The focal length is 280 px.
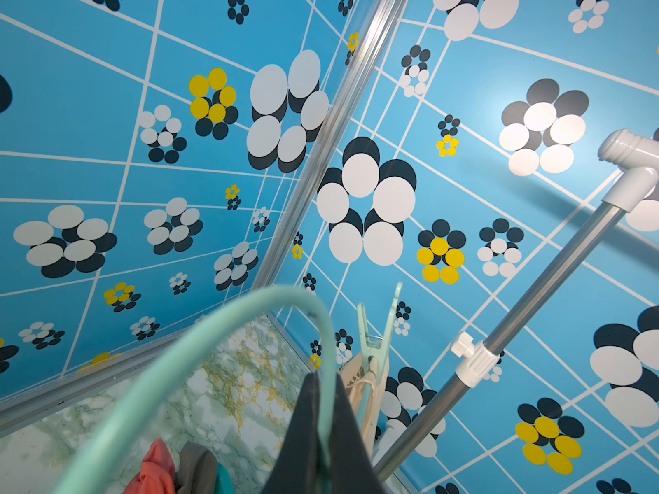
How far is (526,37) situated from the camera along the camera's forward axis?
1.461ft

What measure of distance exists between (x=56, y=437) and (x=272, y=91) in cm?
60.1

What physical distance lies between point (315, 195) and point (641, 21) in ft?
1.910

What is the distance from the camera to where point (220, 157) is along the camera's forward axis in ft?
1.526

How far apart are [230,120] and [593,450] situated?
76.8cm

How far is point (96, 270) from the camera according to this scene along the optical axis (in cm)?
42.1

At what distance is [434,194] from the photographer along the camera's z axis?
549mm

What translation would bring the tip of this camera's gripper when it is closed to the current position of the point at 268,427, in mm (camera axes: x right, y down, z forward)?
(-118, 290, 465)

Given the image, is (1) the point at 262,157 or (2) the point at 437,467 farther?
(2) the point at 437,467

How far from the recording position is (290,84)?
48.2 centimetres

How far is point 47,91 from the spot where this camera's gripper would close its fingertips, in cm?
38.7

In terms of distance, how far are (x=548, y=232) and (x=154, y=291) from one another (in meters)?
0.715

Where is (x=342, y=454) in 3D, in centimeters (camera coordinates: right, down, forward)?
(0.3, 4.4, 6.5)

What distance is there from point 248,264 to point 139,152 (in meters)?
0.401

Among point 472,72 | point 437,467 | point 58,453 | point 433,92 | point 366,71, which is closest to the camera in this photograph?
point 58,453

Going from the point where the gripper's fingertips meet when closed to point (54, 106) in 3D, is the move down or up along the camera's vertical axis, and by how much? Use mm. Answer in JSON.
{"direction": "up", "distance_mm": 186}

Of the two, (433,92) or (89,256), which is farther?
(433,92)

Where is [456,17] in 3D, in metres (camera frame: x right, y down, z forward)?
(0.226, -0.387, 0.486)

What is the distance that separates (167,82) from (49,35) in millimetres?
113

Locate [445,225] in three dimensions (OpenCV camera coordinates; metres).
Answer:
(0.223, -0.041, 0.547)

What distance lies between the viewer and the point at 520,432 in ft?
1.733

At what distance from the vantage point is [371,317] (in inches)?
25.89

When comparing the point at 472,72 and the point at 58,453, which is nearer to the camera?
the point at 58,453

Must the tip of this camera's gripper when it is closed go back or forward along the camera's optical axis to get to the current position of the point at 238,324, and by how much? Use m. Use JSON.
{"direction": "back", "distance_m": 0.049}

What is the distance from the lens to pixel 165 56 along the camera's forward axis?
320 millimetres

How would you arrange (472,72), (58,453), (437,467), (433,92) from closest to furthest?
(58,453) → (472,72) → (433,92) → (437,467)

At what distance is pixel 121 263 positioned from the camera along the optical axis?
1.465ft
